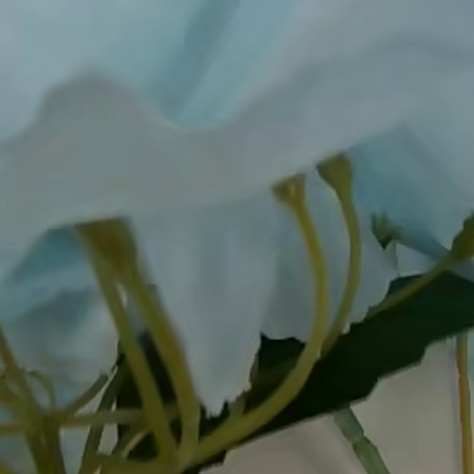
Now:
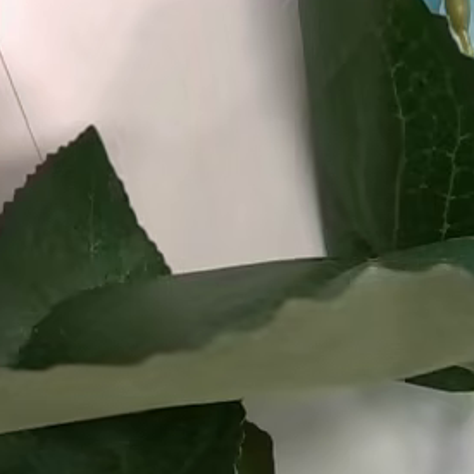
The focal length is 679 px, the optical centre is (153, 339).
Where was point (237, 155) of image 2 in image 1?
out of view
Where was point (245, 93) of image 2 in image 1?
out of view
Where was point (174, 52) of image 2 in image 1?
out of view
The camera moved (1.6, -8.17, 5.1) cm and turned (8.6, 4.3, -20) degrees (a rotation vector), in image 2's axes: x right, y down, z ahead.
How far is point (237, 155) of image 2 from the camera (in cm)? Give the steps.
In image 1: out of view, so can't triangulate
Depth ≈ 13.6 cm
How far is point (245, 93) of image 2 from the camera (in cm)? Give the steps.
In image 1: out of view, so can't triangulate
Depth ≈ 13.7 cm
